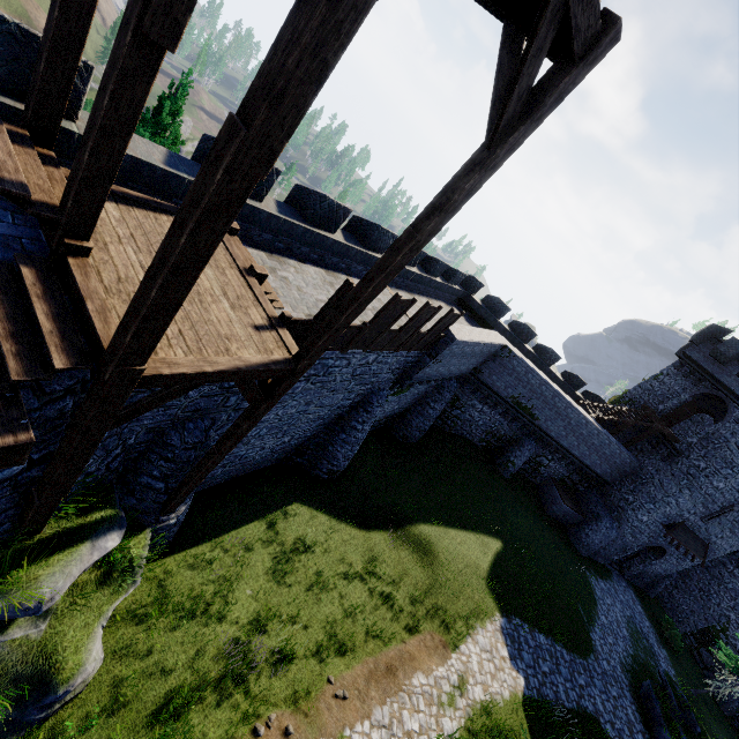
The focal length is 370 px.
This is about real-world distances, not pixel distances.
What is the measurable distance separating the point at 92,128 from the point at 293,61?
2.89 metres

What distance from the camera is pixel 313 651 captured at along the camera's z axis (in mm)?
10859

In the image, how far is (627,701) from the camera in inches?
715

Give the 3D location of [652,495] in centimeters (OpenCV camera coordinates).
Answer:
(1996, 890, 2602)

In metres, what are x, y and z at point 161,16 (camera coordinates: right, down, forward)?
(-1.94, -3.29, 3.44)

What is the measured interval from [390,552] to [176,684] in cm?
961

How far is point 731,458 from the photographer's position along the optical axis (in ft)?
78.0

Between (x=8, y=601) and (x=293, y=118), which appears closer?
(x=293, y=118)

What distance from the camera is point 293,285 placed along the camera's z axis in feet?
33.3

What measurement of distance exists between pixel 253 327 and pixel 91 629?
6948 millimetres

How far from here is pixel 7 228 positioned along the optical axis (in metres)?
5.26

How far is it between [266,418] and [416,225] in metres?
7.94

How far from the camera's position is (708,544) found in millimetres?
27703

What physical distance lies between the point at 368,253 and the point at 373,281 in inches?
327

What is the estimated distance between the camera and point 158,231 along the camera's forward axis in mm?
6445

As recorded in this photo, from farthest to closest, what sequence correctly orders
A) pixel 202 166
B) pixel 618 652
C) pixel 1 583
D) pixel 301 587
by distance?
pixel 618 652 > pixel 301 587 > pixel 1 583 > pixel 202 166

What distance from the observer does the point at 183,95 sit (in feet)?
44.4

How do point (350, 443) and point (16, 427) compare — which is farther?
point (350, 443)

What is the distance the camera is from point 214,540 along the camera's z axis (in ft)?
39.1

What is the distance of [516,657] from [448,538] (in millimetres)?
5086

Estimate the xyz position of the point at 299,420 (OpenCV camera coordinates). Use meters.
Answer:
(-2.51, 1.85, 13.29)

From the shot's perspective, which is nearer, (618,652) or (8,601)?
(8,601)

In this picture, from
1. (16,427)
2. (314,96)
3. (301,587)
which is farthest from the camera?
(301,587)
